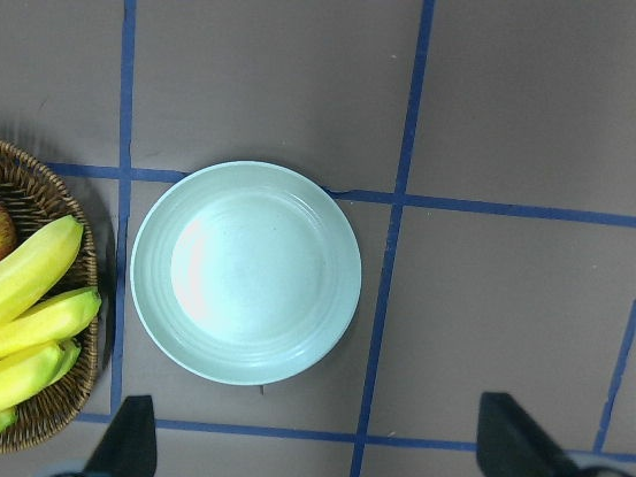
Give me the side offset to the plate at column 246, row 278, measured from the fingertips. 4.6 centimetres to the left, roughly.
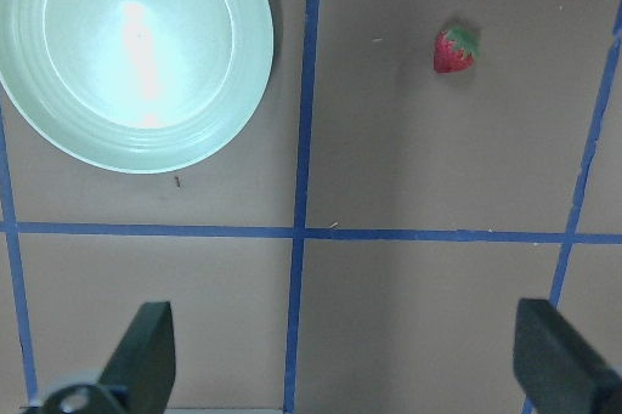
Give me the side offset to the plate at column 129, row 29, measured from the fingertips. 14.2 centimetres to the left, roughly.
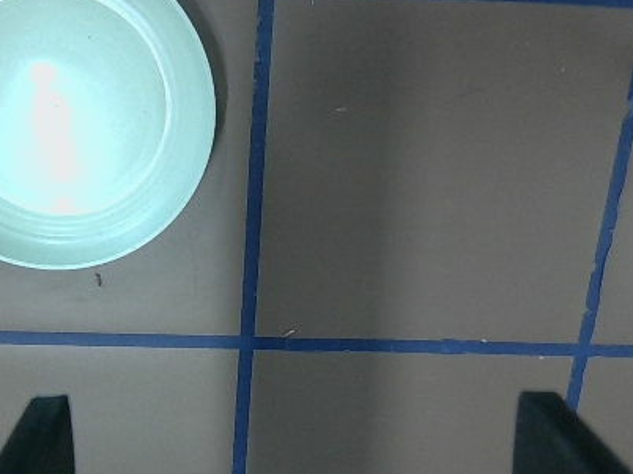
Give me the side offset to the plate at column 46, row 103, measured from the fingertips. 13.6 centimetres to the left, roughly.
